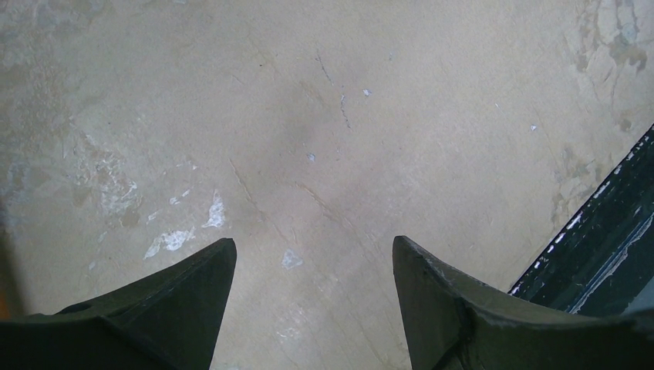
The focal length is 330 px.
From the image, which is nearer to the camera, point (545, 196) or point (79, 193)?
point (79, 193)

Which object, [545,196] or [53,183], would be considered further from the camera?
[545,196]

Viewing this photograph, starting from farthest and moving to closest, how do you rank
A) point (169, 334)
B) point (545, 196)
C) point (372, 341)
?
point (545, 196), point (372, 341), point (169, 334)

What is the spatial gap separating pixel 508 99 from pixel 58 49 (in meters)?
0.36

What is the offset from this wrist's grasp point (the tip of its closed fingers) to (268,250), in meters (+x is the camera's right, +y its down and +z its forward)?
(-0.044, 0.025, 0.121)

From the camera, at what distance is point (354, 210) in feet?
0.92

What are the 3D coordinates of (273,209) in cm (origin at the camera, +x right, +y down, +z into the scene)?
(-4.7, 1.7, 26.8)

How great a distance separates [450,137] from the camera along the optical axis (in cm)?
29.3

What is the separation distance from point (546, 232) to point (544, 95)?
0.13m

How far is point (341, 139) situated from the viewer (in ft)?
0.90

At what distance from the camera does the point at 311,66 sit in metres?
0.27

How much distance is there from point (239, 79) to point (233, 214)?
0.11 m

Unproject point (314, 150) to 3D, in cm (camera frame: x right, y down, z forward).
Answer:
(-1.4, -3.1, 27.1)

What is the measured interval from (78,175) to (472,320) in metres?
0.28

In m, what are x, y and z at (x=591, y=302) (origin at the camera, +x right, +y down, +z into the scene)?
(0.261, 0.115, 0.329)

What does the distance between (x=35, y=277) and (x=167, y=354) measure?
23.1cm

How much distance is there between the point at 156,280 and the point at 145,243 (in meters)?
0.18

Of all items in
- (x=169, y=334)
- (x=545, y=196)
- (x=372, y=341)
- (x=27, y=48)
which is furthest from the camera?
(x=545, y=196)

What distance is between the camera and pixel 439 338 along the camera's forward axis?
0.09 meters

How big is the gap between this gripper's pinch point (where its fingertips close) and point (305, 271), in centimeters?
13.7

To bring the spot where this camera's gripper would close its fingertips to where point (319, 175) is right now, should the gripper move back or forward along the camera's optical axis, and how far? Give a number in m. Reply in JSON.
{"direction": "forward", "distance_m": 0.125}

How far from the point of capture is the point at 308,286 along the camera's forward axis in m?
0.28

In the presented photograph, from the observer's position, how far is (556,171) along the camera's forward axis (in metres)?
0.32

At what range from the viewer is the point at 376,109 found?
0.28 meters

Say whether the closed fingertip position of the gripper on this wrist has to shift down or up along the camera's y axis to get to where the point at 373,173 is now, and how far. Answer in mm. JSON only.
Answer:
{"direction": "up", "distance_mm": 38}

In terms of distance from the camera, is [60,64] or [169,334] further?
[60,64]

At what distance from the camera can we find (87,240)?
24.3 cm
